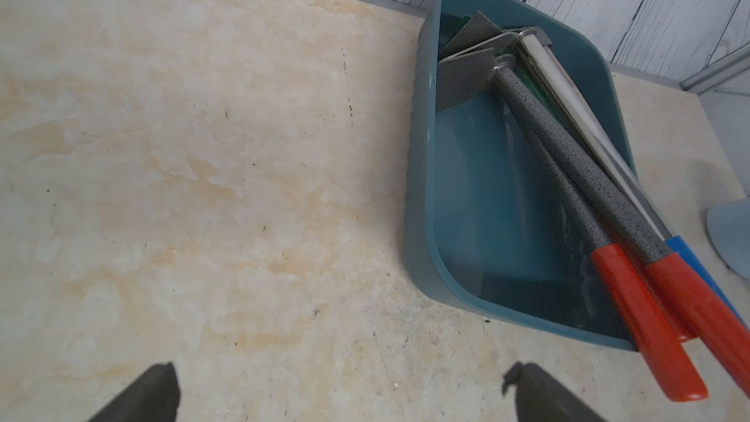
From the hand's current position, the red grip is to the right.
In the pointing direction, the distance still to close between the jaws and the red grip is 0.12 meters.
